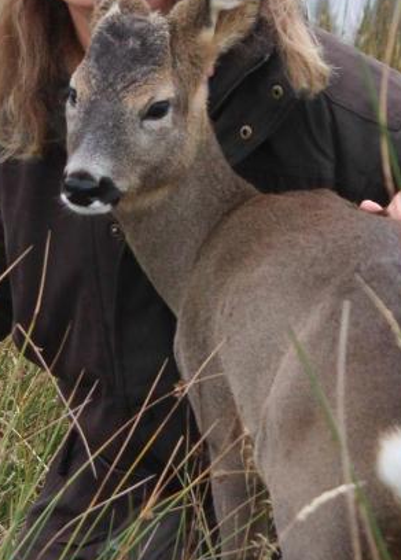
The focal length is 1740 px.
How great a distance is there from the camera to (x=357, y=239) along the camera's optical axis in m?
3.12

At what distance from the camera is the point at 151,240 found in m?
3.72

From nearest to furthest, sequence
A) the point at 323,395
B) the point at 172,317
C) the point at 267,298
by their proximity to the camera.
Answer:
the point at 323,395 → the point at 267,298 → the point at 172,317

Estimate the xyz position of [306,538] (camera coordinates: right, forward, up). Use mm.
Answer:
(174, 2874, -423)

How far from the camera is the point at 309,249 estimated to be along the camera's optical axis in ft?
10.6

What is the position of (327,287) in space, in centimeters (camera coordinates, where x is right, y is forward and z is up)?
(22, 308, -1)

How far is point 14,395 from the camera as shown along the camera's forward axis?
193 inches

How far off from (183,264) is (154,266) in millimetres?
83

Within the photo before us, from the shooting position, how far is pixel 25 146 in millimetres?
4182

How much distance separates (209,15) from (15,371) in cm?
138

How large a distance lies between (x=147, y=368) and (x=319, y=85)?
0.80 metres

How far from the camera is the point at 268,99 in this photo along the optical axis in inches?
151

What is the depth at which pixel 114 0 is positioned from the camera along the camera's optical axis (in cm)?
374

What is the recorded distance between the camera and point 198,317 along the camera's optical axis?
11.7 ft

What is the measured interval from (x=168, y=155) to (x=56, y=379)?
0.92 m

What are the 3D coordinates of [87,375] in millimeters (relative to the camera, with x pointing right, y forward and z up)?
(-276, 4254, -232)

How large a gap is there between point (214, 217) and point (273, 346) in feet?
1.84

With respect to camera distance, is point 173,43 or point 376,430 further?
point 173,43

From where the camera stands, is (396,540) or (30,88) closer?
(396,540)

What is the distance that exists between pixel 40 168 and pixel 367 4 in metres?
3.32

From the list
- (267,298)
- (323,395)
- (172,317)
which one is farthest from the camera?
(172,317)

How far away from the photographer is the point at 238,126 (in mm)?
3867
